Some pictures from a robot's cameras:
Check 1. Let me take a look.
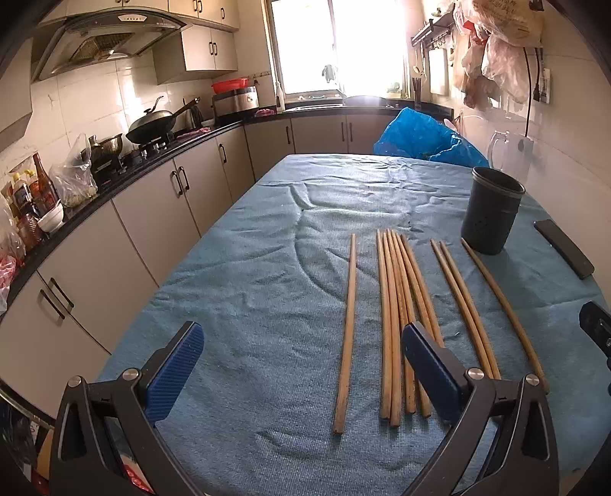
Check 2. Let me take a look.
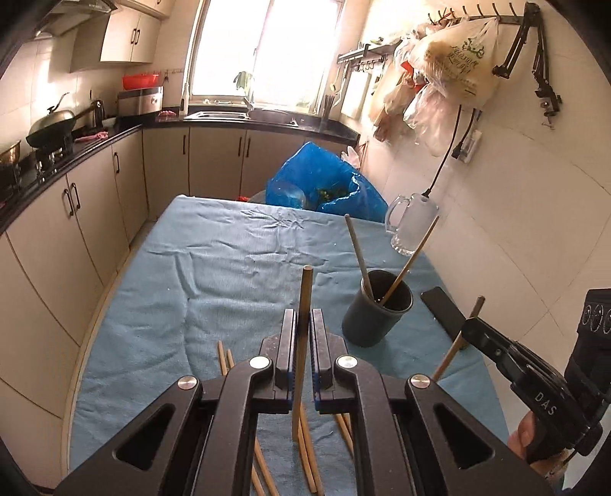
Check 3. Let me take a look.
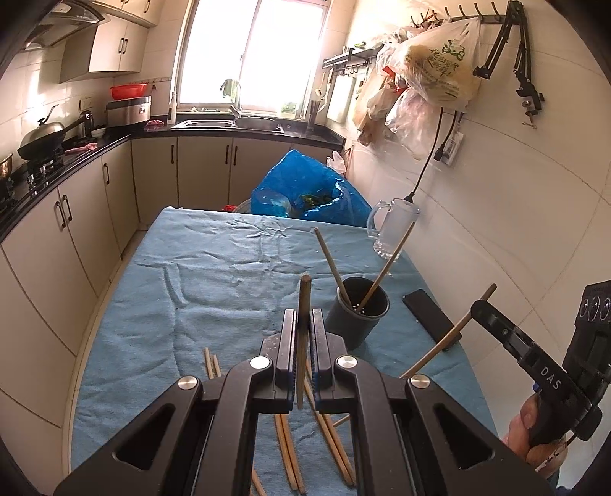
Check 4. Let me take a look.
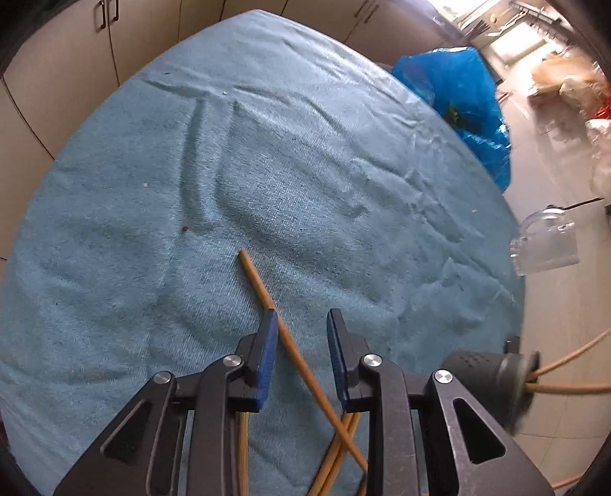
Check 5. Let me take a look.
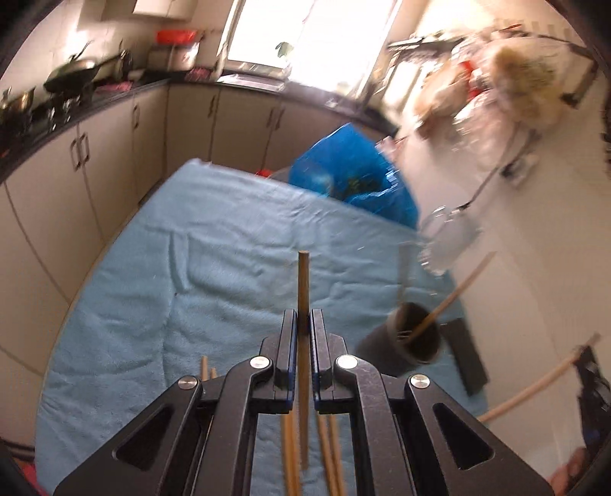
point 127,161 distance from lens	930 mm
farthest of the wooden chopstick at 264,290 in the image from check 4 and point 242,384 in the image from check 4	The wooden chopstick at 264,290 in the image from check 4
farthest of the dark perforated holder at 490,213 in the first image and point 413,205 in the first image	Point 413,205 in the first image
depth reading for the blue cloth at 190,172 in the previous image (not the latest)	134 mm
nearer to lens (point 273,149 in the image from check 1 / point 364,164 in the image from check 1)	Point 364,164 in the image from check 1
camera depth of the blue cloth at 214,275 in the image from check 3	431 mm
